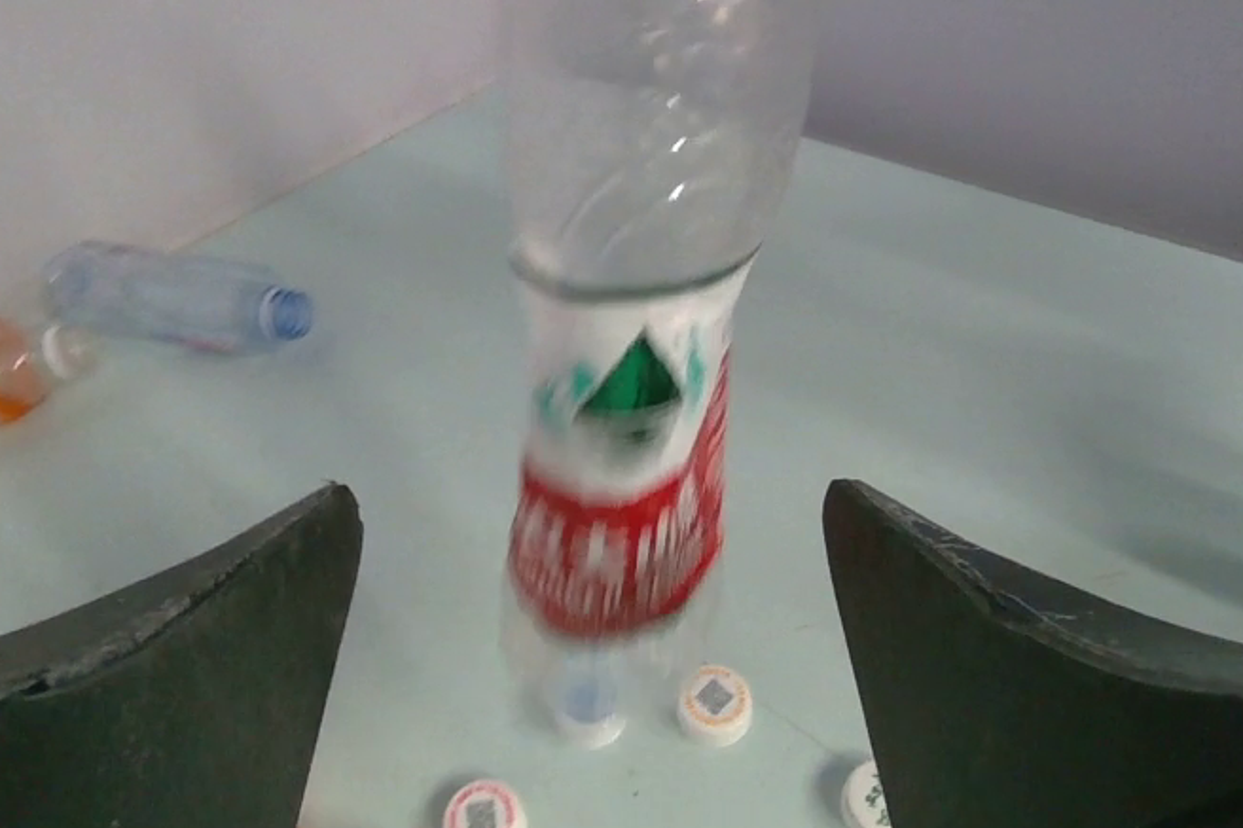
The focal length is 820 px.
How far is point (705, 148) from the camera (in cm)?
13.7
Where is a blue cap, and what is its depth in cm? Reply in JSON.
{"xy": [283, 307], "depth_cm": 49.2}
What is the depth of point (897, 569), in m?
0.111
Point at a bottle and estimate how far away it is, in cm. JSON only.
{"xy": [199, 302], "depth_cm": 49.3}
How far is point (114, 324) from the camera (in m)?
0.519
